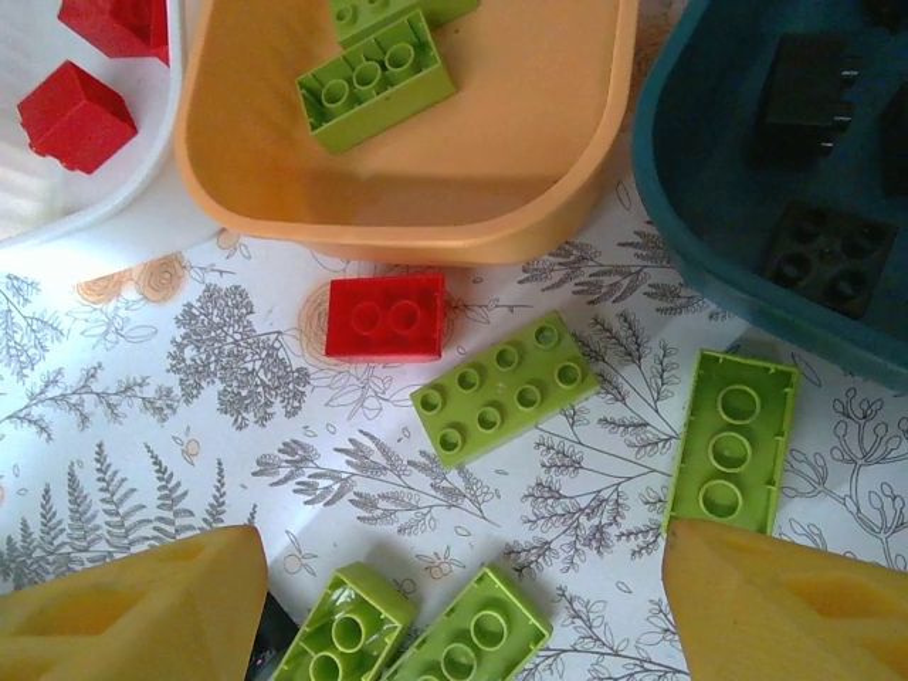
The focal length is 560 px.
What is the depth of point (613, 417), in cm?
20.5
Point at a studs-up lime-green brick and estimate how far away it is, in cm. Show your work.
Position in the image: (484, 403)
Endpoints: (427, 433), (578, 349)
Span in the image = sqrt((578 - 427)^2 + (433 - 349)^2) = 173 px
Physical span: about 6.3 cm
Depth = focal length * physical span / span in the image = 560 * 6.3 / 173 = 20.4 cm
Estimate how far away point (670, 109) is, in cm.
16.7
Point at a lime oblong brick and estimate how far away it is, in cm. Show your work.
Position in the image: (389, 77)
Endpoints: (306, 119), (437, 50)
Span in the image = sqrt((437 - 306)^2 + (119 - 50)^2) = 148 px
Physical span: about 6.3 cm
Depth = focal length * physical span / span in the image = 560 * 6.3 / 148 = 23.8 cm
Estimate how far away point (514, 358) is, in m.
0.200
